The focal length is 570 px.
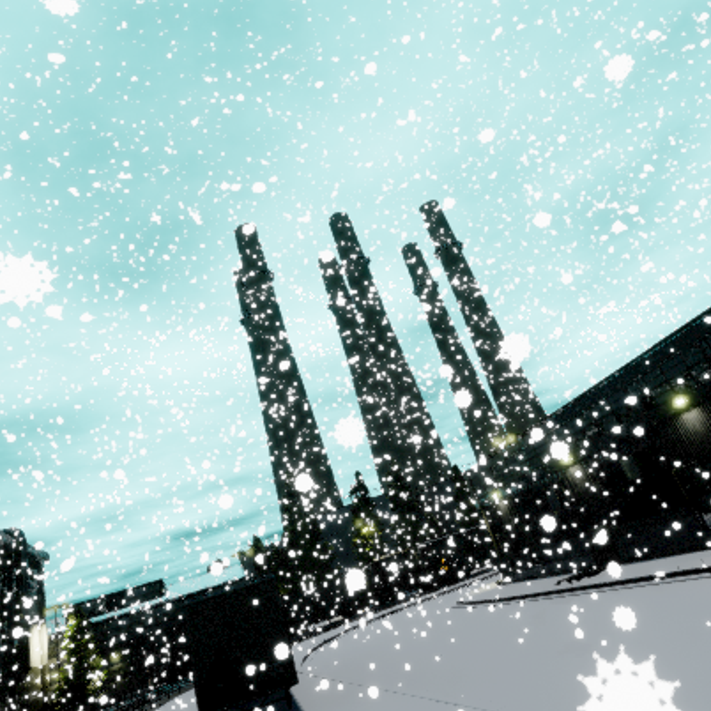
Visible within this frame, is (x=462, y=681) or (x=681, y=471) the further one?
(x=681, y=471)

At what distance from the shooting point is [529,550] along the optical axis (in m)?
38.1

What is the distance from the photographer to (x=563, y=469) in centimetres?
3258

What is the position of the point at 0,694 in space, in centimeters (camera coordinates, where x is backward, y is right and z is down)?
(-4810, -2904, 2740)

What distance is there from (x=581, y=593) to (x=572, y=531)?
7748 mm

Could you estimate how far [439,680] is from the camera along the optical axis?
56.8ft

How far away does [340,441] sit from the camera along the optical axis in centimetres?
227

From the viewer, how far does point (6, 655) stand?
1981 inches

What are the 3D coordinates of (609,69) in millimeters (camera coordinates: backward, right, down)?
(-2472, 1140, -1290)

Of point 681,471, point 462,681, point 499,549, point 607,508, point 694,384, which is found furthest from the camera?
point 499,549

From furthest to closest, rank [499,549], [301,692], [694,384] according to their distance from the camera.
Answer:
1. [499,549]
2. [694,384]
3. [301,692]

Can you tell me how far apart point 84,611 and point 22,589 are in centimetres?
1812

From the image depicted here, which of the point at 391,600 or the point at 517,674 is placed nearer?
the point at 517,674

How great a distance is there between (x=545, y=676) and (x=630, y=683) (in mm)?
15431

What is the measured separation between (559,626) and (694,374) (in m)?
11.2

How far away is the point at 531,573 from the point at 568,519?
23.2 ft

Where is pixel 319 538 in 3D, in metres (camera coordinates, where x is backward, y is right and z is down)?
(-80.76, -5.13, 24.88)

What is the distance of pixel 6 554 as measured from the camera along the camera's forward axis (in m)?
53.6

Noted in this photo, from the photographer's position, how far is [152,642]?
50.9 metres

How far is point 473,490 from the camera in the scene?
1704 inches

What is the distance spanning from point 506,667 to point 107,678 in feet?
203

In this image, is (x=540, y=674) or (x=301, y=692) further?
(x=301, y=692)

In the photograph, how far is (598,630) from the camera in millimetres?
16968
